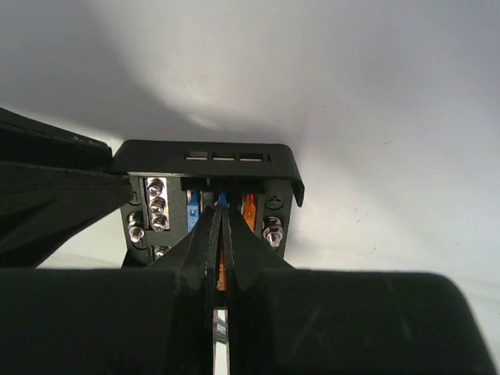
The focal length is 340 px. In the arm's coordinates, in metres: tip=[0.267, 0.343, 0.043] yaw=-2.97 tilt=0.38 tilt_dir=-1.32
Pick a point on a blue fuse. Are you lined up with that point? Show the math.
Blue fuse: at (194, 208)
Spot straight below the gripper: (216, 201)
Gap right in the image ≈ -0.009 m
Gap up in the image ≈ 0.000 m
Image right, in the arm's axes = (cos(yaw), sin(yaw)) = (cos(-2.97), sin(-2.97)) = (-0.985, -0.171)
Image up, in the arm's axes = (-sin(yaw), cos(yaw)) = (0.171, -0.985)
Move = gap right × image right + gap up × image up = -0.009 × (-0.985, -0.171) + 0.000 × (0.171, -0.985) = (0.009, 0.002) m
Target = tip + move = (0.267, 0.343) + (0.009, 0.002) = (0.276, 0.345) m
Distance to move = √(0.009² + 0.002²) = 0.009 m
Lined up (within 0.02 m)? 0.009 < 0.02, so yes
